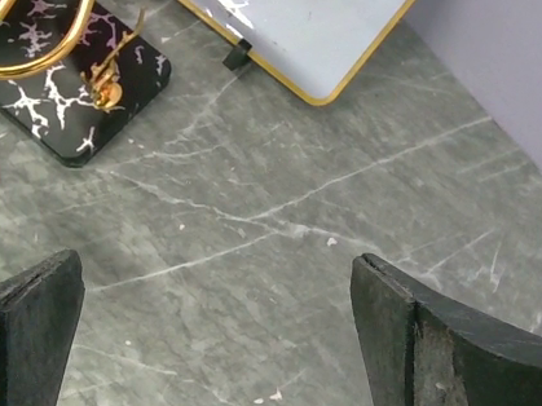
Operator: What's nearer the camera in this picture, the spot at pixel column 308, row 181 or the spot at pixel column 452, row 110?
Robot: spot at pixel column 308, row 181
Operator: Depth of the spot at pixel column 201, row 74 from the viewer in metres?
Robot: 0.501
Operator: Between the spot at pixel column 170, row 220 and the spot at pixel column 452, row 110, what's the distance in metres?
Robot: 0.335
